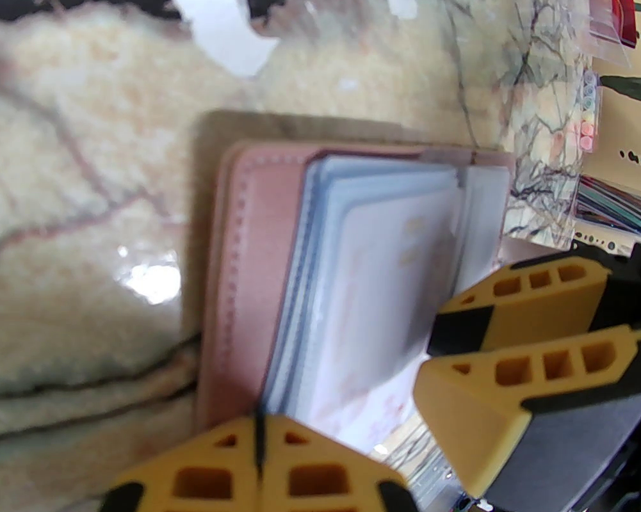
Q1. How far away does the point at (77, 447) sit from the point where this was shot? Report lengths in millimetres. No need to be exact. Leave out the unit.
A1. 63

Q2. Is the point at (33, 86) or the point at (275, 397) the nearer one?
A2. point at (33, 86)

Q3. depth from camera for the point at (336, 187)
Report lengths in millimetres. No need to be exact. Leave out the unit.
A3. 76

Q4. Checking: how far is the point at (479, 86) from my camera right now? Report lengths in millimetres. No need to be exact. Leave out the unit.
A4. 140

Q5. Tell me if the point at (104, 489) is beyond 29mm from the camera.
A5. Yes

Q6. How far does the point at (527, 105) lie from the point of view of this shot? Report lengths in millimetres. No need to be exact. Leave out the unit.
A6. 196

